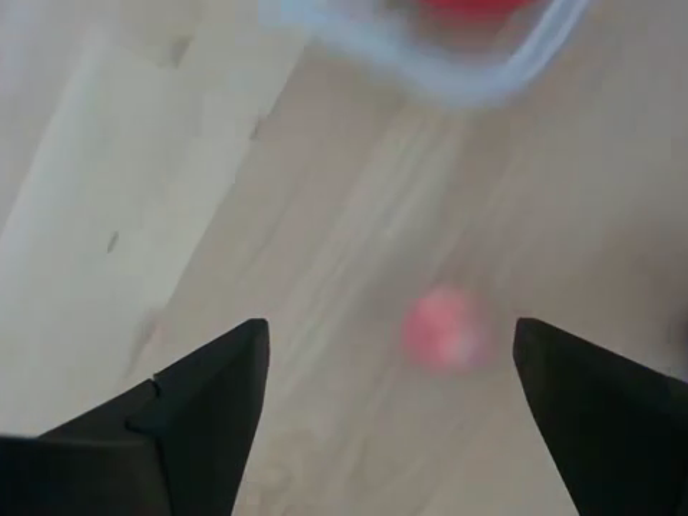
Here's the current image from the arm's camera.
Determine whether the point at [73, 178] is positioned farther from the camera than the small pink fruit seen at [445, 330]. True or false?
true
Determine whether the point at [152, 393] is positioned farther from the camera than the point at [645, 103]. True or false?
false
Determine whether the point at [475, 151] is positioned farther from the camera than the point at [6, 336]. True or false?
false
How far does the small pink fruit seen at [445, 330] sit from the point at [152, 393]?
~13.1 centimeters
